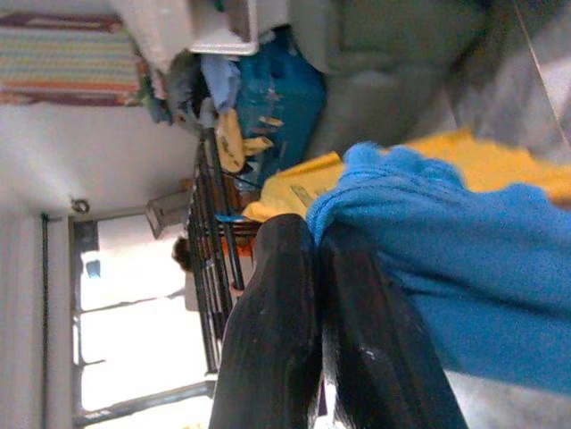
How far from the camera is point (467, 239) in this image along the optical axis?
3.55 inches

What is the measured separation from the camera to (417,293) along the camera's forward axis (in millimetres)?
92

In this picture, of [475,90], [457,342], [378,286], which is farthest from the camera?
[475,90]

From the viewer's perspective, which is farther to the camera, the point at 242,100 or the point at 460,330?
the point at 242,100

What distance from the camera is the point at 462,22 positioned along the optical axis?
2.887ft

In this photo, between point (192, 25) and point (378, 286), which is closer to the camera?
point (378, 286)

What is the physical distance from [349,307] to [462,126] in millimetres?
1180

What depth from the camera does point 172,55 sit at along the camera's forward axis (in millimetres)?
986

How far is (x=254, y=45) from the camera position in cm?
95.4

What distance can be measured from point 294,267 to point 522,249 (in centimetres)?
6.0

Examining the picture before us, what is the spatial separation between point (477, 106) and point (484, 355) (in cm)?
111.2

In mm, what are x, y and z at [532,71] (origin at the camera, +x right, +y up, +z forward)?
(593, 348, 873)

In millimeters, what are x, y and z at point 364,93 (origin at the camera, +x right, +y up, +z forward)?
(205, 325, 967)

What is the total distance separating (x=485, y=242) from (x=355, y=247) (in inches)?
1.48

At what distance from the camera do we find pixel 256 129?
42.64 inches

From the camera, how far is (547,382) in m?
0.085

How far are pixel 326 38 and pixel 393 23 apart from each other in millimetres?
165

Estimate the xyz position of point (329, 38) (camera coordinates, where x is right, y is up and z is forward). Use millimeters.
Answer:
(98, 412, 844)

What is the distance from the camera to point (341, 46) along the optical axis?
0.870 metres

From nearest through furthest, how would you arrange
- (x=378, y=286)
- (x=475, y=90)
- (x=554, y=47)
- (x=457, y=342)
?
1. (x=378, y=286)
2. (x=457, y=342)
3. (x=554, y=47)
4. (x=475, y=90)

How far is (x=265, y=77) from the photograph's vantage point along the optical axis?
3.198ft

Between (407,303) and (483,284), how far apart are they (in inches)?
1.43

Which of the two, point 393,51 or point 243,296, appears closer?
point 243,296
